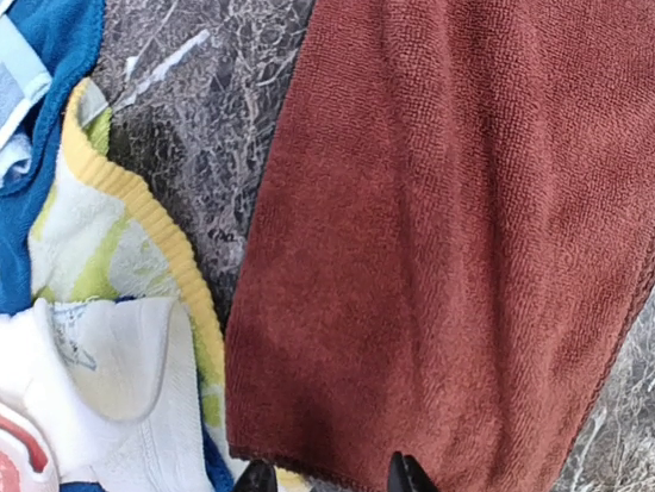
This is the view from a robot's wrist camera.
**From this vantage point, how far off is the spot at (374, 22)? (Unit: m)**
0.120 m.

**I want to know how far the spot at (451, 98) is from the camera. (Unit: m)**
0.114 m.

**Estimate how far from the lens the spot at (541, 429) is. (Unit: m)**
0.114 m.

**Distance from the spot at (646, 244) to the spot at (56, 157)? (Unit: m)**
0.228 m.

